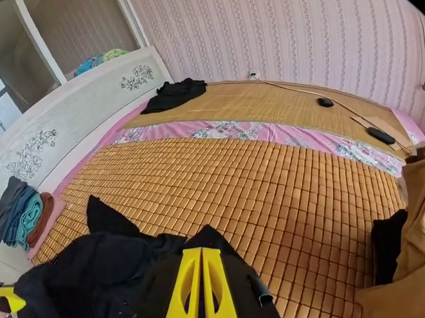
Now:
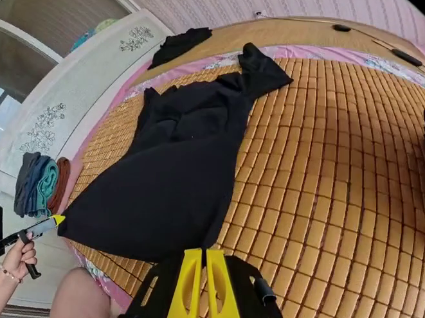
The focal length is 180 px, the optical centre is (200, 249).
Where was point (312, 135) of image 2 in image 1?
[273, 236]
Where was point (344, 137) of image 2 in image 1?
[298, 240]
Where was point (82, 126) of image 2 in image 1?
[69, 158]
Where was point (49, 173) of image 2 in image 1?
[33, 208]
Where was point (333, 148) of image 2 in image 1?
[287, 250]
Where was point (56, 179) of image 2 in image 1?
[39, 215]
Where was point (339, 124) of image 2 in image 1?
[296, 226]
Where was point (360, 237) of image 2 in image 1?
out of view
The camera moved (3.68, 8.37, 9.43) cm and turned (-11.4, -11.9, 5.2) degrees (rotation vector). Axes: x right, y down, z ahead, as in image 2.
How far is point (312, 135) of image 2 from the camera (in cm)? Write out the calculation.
Match in image 1: (273, 236)
Lens distortion: too large to triangulate
Estimated depth: about 25.8 cm
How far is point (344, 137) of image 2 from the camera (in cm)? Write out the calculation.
Match in image 1: (298, 240)
Lens distortion: too large to triangulate
Estimated depth: about 22.4 cm
